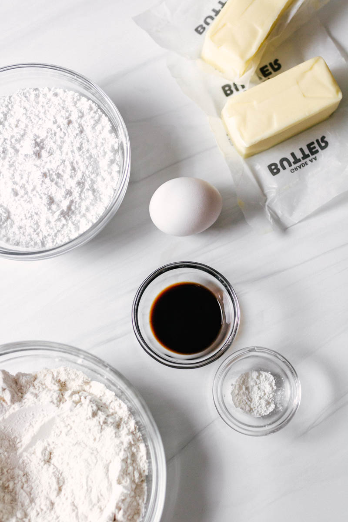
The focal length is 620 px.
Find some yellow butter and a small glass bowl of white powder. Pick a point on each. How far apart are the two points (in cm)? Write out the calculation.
Yellow butter: pixel (280, 106), depth ≈ 45.7 cm
Small glass bowl of white powder: pixel (256, 391), depth ≈ 45.9 cm
Difference across the image ≈ 21.1 cm
Depth difference = 45.9 - 45.7 = 0.2 cm
Total distance = sqrt(difference across the image^2 + depth difference^2) = sqrt(21.1^2 + 0.2^2) = 21.1 cm
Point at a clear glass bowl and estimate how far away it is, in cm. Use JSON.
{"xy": [182, 276], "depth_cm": 47.7}
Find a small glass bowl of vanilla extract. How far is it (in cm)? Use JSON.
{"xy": [185, 314], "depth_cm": 46.8}
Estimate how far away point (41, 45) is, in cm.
49.0
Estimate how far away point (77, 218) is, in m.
0.46
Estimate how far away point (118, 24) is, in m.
0.49
